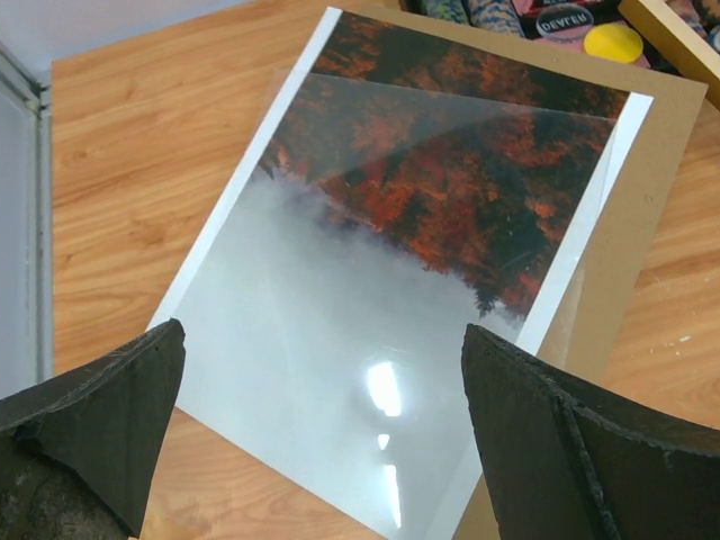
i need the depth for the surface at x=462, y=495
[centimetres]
35.4 centimetres or so.
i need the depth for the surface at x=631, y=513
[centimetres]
7.0 centimetres or so.
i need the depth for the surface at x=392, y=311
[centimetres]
39.4 centimetres or so.
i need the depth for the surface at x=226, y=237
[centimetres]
43.0 centimetres or so.
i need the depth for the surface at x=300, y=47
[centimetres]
53.3 centimetres or so.
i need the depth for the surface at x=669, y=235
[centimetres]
42.0 centimetres or so.
